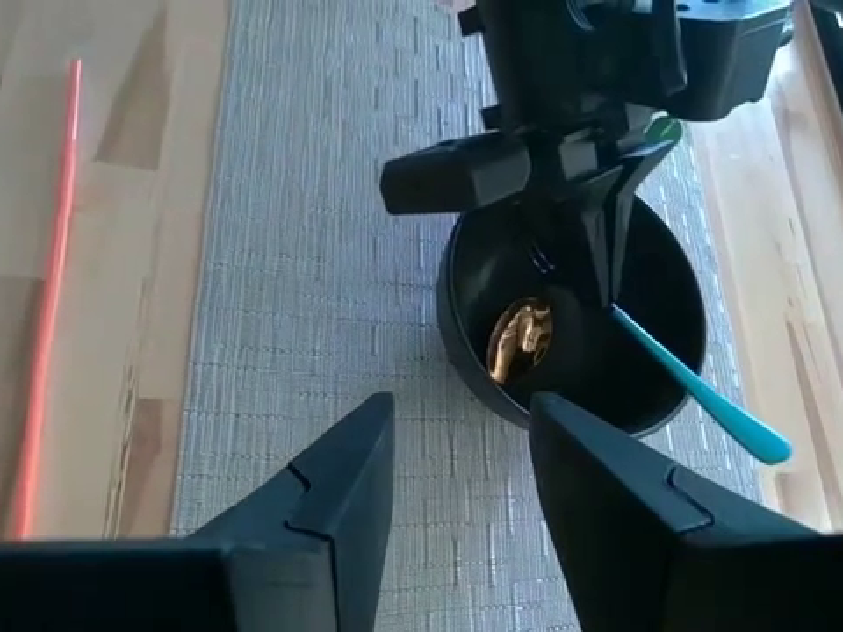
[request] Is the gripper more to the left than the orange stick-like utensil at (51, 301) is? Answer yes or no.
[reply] no
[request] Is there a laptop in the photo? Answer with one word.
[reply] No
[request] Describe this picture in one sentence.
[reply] A black robotic gripper reaches over a dark round container with a shiny bronze-coloured object and a teal utensil, on a grey woven mat on a wooden surface.
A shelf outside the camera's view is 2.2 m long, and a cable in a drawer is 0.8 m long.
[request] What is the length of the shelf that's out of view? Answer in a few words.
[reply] 2.2 m
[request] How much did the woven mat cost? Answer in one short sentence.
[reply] The photo can't show what the mat cost.
